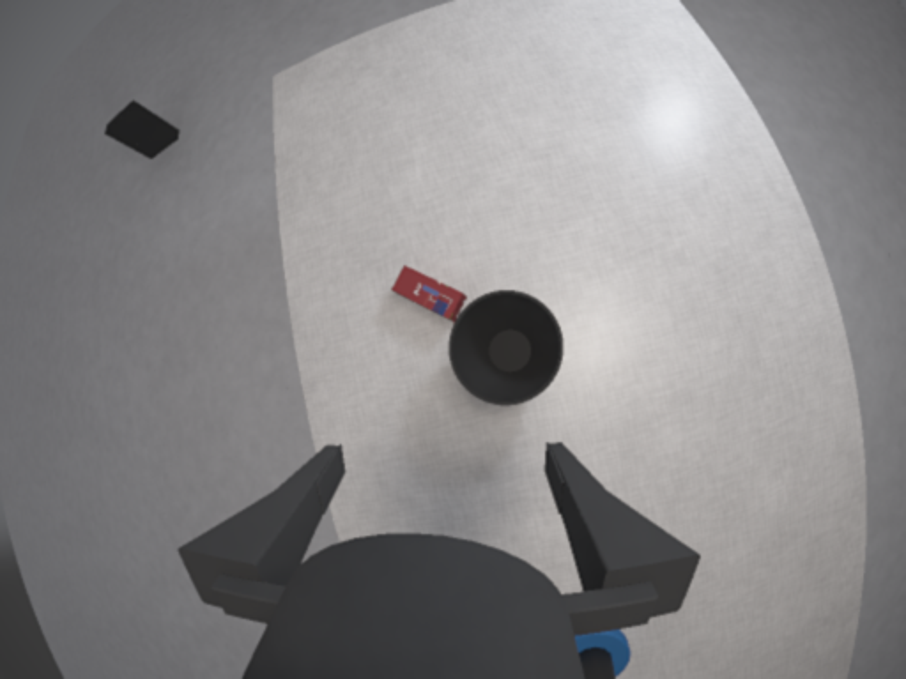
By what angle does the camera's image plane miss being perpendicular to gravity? 14 degrees
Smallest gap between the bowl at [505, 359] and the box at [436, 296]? 0.023 meters
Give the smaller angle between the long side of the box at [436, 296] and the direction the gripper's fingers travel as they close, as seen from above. 29 degrees
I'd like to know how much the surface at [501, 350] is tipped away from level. 0 degrees
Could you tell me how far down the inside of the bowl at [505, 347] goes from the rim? 0.050 meters
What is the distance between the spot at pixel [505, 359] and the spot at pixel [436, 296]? 0.098 meters
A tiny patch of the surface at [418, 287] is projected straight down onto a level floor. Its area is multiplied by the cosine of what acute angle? 0 degrees
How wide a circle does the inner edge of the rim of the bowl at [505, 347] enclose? 0.101 meters
